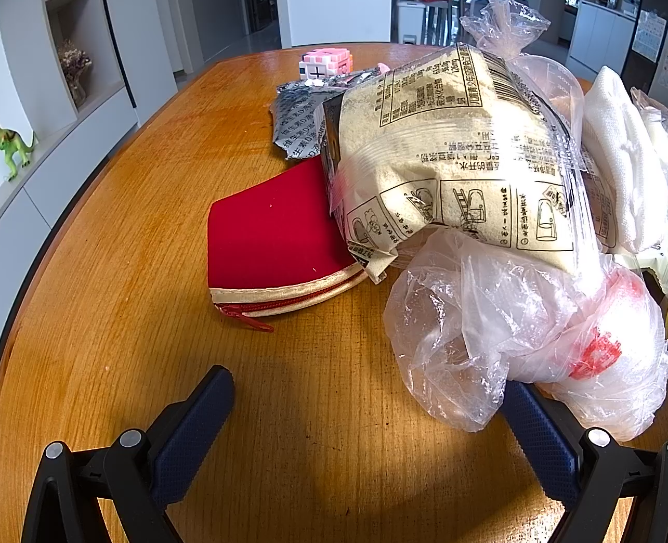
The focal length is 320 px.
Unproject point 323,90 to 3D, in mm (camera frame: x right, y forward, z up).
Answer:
(-11, 218, 138)

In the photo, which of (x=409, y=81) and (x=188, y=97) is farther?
(x=188, y=97)

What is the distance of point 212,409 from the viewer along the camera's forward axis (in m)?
0.087

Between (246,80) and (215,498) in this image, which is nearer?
(215,498)

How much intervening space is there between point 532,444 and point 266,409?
0.279ft

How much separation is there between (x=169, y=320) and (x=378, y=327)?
0.294 feet

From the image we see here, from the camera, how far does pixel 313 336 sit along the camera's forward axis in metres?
0.118

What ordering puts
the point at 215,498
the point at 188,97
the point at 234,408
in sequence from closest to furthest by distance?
the point at 215,498 → the point at 234,408 → the point at 188,97

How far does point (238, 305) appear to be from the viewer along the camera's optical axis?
108 millimetres

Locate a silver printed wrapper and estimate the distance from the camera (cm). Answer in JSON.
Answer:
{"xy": [298, 123], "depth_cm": 19.4}

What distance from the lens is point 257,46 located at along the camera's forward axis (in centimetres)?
231.1

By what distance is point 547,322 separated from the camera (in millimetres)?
66

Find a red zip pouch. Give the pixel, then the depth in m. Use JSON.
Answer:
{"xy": [272, 248], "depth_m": 0.106}

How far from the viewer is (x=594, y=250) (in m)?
0.061

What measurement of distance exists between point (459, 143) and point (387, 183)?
0.063 feet

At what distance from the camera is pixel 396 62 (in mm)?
333

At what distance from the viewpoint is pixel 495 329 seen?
0.228 ft

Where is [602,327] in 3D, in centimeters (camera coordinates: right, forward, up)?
(6.9, 6.1, -1.4)

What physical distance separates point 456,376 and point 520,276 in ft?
0.104

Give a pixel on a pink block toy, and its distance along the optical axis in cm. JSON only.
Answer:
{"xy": [325, 64], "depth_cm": 25.0}
